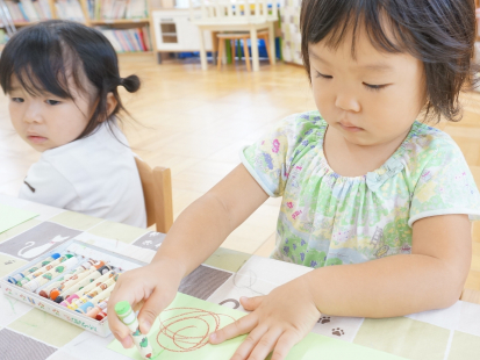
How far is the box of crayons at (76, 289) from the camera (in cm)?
45.1
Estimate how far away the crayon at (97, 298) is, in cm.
43.2
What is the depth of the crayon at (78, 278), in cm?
46.3
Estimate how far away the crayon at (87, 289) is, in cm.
44.6
